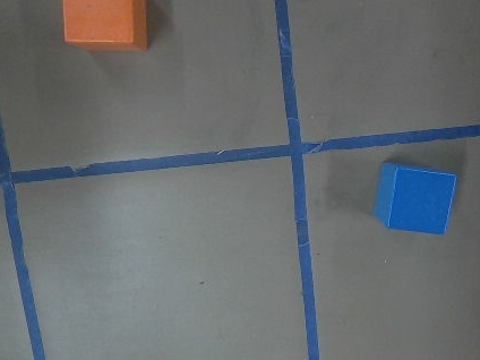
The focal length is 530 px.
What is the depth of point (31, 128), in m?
0.436
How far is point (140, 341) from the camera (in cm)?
47.5
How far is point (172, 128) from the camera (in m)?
0.442
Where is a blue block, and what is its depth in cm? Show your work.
Pixel: (413, 195)
Edges: (379, 193), (451, 205)
Size in pixels = sqrt((451 - 379)^2 + (205 - 193)^2) = 73 px
True size: about 5.9 cm
Distance from the camera = focal length * true size / size in pixels = 530 * 5.9 / 73 = 42.8 cm
